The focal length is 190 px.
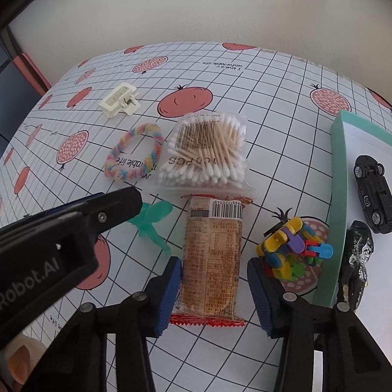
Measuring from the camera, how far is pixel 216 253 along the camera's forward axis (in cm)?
11.4

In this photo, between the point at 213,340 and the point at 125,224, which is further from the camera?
the point at 125,224

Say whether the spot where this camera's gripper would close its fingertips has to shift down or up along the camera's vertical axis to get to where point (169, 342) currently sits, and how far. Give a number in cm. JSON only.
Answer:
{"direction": "down", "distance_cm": 6.8}

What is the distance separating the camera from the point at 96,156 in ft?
0.685

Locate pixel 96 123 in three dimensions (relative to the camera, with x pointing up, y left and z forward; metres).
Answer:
(0.112, 0.153, 0.240)

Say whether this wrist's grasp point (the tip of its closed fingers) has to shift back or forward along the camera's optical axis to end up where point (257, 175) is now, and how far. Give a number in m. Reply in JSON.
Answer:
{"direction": "forward", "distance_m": 0.031}

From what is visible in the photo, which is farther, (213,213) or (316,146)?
(316,146)

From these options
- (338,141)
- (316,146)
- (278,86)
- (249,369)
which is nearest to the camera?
(249,369)

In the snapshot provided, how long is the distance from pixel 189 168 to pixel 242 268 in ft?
0.285

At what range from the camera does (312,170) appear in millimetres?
148

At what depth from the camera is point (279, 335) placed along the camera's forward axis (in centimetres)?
5.5

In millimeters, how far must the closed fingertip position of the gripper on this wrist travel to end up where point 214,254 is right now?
16

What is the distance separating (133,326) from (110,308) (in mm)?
22

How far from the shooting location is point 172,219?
0.155m

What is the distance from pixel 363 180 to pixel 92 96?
435mm

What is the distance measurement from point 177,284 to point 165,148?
4.29 inches

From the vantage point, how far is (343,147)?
11.9 centimetres

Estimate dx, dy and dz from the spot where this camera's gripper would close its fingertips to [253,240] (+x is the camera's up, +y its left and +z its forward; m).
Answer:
(0.014, -0.031, 0.011)

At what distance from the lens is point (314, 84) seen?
19.7 cm

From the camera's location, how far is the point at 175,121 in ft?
0.662

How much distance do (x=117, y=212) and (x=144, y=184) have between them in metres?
0.081

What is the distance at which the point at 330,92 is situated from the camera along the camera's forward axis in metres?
0.187

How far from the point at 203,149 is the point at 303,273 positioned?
123mm

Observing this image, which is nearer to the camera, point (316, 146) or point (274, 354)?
point (274, 354)

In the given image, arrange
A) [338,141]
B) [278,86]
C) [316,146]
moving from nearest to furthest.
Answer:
1. [338,141]
2. [316,146]
3. [278,86]

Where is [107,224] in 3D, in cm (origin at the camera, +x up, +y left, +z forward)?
(-1.4, 4.7, 9.1)

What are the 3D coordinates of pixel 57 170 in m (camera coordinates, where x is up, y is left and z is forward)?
(0.043, 0.211, 0.223)
